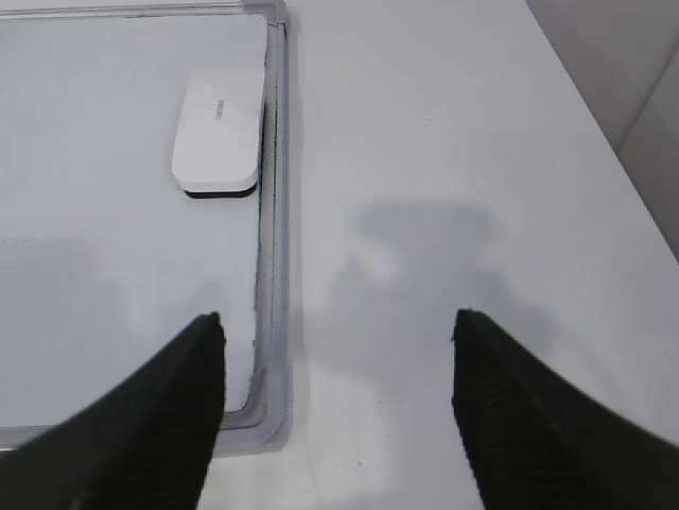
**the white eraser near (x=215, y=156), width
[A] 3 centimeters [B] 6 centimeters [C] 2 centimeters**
B

